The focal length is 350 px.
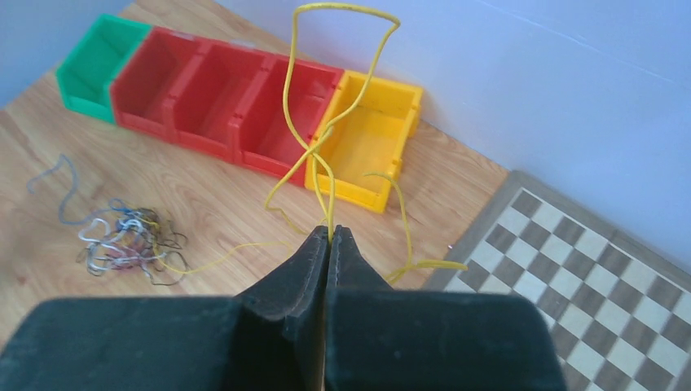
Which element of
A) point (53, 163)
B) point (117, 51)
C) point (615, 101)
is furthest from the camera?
point (117, 51)

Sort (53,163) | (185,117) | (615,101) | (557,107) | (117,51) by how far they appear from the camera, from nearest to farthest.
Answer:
1. (615,101)
2. (557,107)
3. (185,117)
4. (53,163)
5. (117,51)

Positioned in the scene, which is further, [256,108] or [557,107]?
[256,108]

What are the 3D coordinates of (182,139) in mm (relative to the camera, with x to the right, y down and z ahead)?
(-255, -86, 559)

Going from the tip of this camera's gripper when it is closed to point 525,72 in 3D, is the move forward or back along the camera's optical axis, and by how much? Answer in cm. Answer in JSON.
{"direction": "forward", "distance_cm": 21.7}

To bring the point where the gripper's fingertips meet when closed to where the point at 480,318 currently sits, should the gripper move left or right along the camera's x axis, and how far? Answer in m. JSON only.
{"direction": "right", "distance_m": 0.019}

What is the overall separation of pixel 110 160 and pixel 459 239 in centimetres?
59.3

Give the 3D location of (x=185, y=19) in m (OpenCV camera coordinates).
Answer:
(-0.325, -0.362, 0.720)

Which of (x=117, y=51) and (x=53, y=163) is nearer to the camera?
(x=53, y=163)

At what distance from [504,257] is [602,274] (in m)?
0.115

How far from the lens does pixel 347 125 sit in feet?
1.868

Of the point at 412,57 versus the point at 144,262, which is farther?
the point at 144,262

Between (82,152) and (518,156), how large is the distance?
2.367ft

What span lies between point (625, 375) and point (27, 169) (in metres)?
0.943

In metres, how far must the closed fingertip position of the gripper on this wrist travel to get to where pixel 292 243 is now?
0.374

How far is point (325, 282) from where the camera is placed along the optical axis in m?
0.093

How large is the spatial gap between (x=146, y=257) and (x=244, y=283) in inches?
6.48

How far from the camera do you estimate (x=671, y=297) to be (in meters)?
0.407

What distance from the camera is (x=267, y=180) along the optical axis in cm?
55.7

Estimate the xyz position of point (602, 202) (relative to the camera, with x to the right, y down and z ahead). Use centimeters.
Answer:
(32.9, 1.1, 43.7)

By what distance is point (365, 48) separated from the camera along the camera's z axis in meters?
0.515

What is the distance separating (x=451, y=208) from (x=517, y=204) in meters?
0.085

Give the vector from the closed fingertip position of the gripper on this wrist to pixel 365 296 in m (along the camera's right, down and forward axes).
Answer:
(0.008, -0.008, -0.116)

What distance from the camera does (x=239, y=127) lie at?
0.505 meters

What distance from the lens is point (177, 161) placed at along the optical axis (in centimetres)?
59.0

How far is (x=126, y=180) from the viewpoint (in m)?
0.588

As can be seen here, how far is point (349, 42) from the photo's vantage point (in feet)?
1.737
